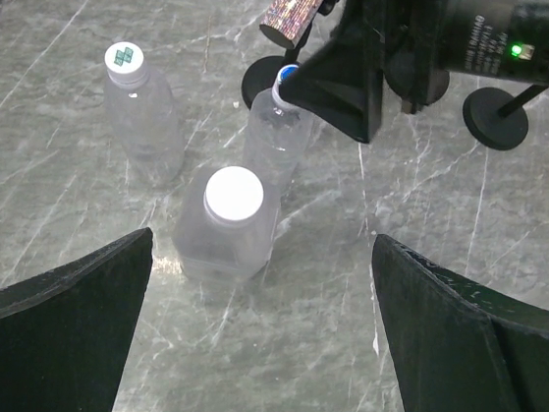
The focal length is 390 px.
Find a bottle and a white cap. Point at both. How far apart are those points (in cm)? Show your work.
Bottle: pixel (139, 106), depth ≈ 32.5 cm
White cap: pixel (234, 193), depth ≈ 25.6 cm
Gap in the image plane ≈ 11.5 cm
Depth gap = 32.5 - 25.6 = 6.9 cm
Total distance = √(gap in the image plane² + depth gap²) = √(11.5² + 6.9²) = 13.4 cm
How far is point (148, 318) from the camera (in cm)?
42.9
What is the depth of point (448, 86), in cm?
62.0
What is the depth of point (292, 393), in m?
0.431
